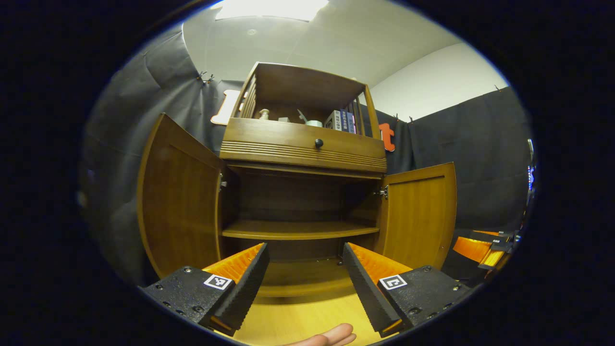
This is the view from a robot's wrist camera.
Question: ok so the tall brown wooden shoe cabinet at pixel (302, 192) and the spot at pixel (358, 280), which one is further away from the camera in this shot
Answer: The tall brown wooden shoe cabinet at pixel (302, 192).

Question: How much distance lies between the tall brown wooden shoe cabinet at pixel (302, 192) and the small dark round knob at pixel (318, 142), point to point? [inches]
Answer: Around 15.5in.

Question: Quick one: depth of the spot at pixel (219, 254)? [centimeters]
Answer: Around 30.0cm.

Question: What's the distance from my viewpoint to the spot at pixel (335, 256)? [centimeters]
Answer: Around 77.4cm.

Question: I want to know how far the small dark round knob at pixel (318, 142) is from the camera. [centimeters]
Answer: Around 41.7cm.

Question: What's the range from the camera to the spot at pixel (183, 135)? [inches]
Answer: Around 7.4in.

